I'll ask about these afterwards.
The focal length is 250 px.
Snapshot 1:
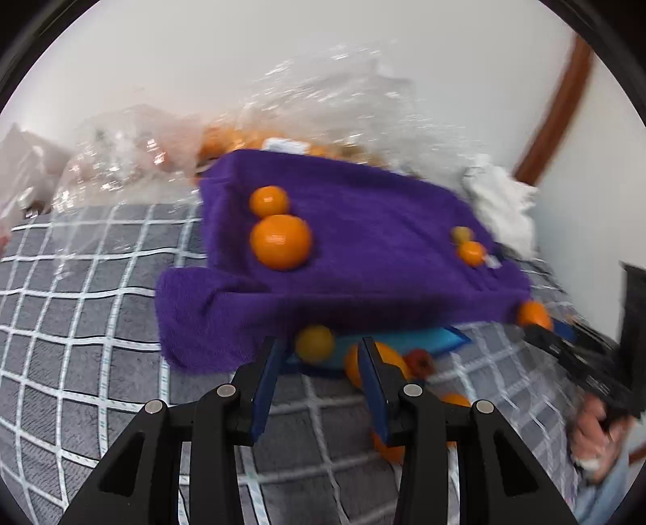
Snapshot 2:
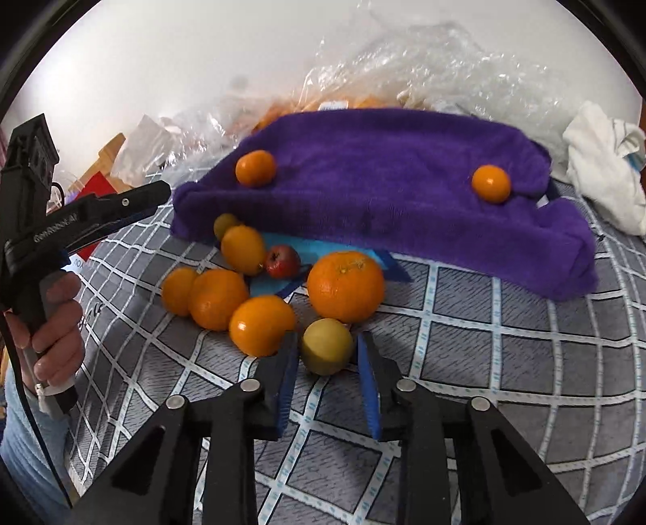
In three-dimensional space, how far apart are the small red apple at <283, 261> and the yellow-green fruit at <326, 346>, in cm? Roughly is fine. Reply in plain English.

Roughly 7 centimetres.

